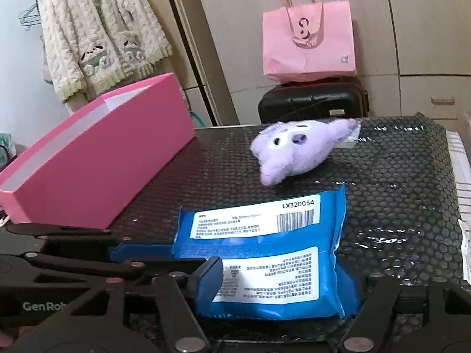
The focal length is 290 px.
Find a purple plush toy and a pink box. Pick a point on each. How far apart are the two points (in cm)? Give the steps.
Purple plush toy: pixel (291, 148), depth ≈ 25.9 cm
Pink box: pixel (85, 170), depth ≈ 26.2 cm
Difference in the image plane ≈ 22.2 cm
Depth difference = 26.2 - 25.9 = 0.3 cm
Total distance = sqrt(difference in the image plane^2 + depth difference^2) = sqrt(22.2^2 + 0.3^2) = 22.2 cm
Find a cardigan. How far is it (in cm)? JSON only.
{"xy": [104, 36], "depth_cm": 85.6}
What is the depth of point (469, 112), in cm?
88.8
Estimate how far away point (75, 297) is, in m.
0.090
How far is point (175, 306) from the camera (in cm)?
7.5
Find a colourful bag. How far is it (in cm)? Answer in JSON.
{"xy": [308, 41], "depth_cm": 82.2}
